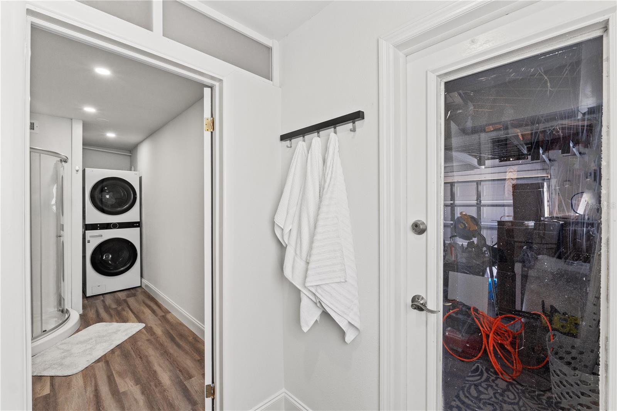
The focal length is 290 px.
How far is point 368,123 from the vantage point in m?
1.36

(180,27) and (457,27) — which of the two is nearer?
(457,27)

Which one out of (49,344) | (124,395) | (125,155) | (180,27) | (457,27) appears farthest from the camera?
(125,155)

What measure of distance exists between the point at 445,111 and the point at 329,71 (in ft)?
2.09

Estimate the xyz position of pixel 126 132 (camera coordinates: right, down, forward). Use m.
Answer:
(-2.46, -0.99, 3.95)

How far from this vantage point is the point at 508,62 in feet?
3.50

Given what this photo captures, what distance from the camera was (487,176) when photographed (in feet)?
3.68

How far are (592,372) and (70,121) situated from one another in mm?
4673

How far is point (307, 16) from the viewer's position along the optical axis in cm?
161

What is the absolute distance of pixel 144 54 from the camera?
131cm

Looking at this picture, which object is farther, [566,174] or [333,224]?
[333,224]

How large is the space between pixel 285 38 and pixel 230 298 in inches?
61.7

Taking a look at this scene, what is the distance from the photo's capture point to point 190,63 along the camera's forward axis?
142 centimetres

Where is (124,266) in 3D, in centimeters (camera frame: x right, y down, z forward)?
(-268, 89, 425)

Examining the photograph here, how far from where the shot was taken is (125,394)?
2.00 m

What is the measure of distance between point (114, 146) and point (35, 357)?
3.40 m

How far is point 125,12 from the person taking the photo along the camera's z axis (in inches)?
48.6

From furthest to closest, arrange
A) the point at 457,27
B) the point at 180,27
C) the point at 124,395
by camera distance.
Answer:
the point at 124,395 > the point at 180,27 > the point at 457,27

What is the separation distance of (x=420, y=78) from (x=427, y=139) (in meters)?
0.28

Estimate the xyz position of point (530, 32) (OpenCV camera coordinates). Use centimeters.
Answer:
(75, -59, 99)

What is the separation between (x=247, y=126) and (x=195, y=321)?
7.18 feet

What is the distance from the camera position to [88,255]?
3957 millimetres

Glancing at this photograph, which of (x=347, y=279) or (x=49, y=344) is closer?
(x=347, y=279)
